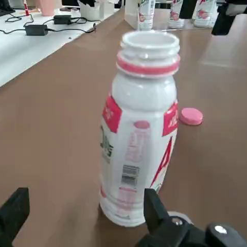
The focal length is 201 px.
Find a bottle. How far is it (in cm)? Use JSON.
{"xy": [139, 133], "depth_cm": 14.4}
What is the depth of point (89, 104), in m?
0.416
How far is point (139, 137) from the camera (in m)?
0.146
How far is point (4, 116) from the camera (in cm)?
38.9
